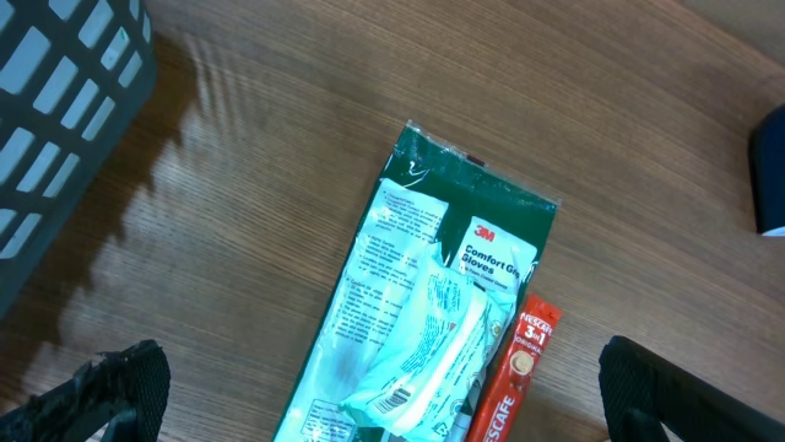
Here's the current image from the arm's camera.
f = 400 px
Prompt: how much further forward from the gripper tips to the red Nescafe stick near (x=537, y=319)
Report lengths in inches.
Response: about 6.6 in

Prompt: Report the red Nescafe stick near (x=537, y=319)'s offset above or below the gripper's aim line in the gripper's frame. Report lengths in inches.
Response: 5.1 in down

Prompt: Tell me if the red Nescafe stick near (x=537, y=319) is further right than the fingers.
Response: yes

